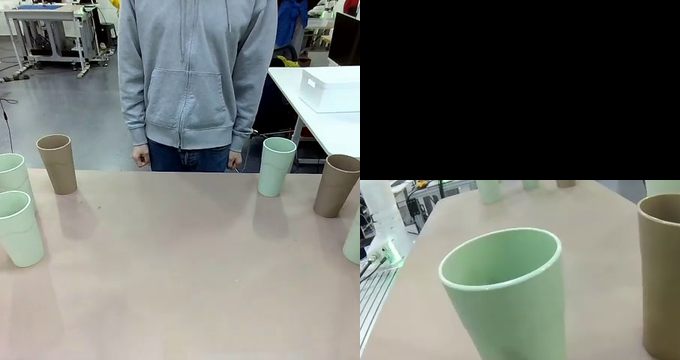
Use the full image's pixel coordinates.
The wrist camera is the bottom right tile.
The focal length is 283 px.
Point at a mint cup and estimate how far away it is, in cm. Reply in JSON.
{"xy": [508, 317], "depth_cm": 17.5}
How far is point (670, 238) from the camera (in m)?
0.197
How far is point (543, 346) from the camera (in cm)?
20.0
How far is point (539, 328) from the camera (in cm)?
18.9
